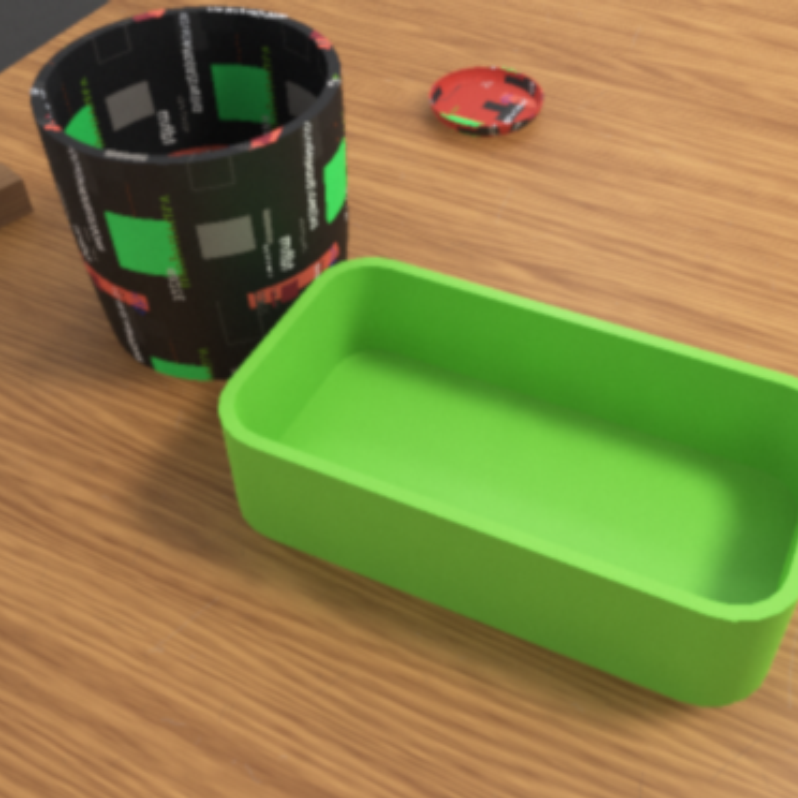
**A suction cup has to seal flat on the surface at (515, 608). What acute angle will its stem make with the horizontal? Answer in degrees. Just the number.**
0

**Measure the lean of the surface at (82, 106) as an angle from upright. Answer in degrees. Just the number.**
1

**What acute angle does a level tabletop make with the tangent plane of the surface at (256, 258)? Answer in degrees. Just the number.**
88

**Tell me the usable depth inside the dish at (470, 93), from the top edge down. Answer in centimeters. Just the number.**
0.7

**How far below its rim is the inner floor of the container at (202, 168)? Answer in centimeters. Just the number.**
9.9

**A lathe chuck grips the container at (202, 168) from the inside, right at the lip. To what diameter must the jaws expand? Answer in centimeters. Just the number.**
9.9

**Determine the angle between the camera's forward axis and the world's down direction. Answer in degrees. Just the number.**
44

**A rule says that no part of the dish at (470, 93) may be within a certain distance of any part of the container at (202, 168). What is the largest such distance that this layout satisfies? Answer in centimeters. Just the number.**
10.5

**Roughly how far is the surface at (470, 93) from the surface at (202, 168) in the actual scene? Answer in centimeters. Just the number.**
25.1

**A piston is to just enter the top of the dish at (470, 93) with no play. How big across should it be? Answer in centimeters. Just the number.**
5.6

